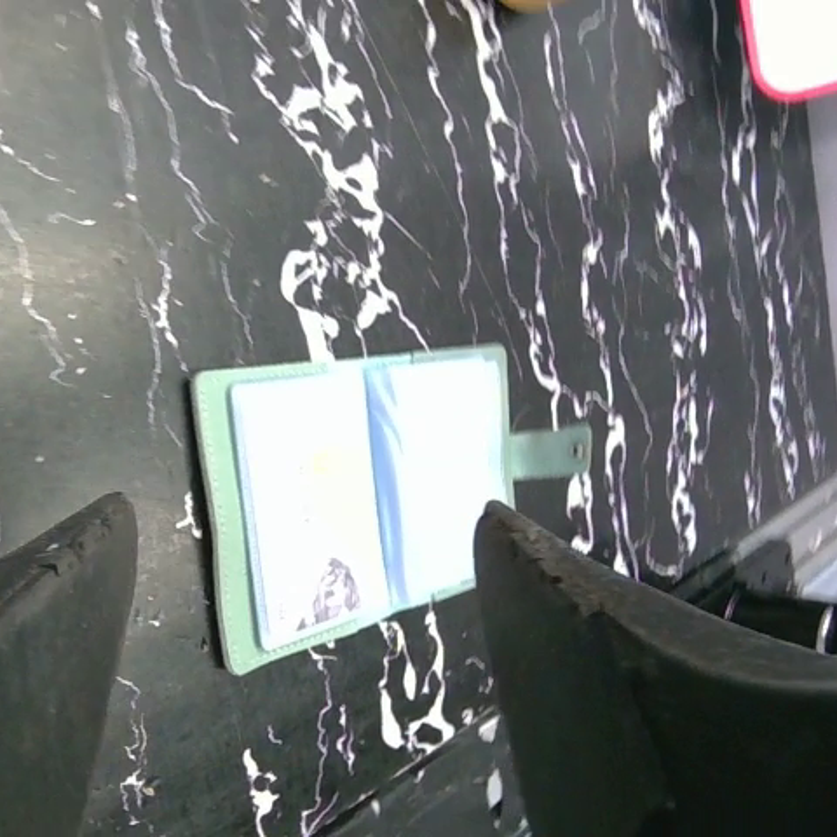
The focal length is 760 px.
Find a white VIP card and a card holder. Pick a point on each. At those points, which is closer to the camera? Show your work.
White VIP card: pixel (299, 419), depth ≈ 27.1 cm
Card holder: pixel (449, 454), depth ≈ 31.4 cm
Comparison: 27.1 < 31.4
Closer: white VIP card
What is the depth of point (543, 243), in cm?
37.7
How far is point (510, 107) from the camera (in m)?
0.363
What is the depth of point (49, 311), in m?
0.227
